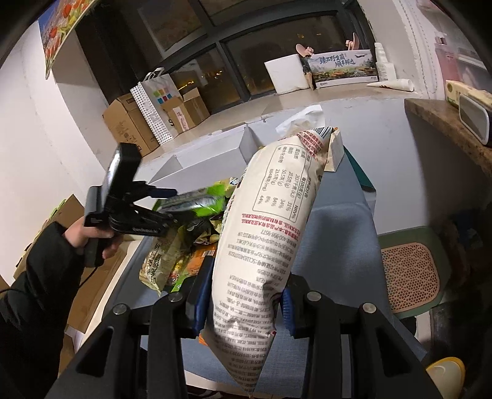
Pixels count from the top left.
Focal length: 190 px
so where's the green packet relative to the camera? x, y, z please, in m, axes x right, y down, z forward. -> [-0.073, -0.013, 0.302]
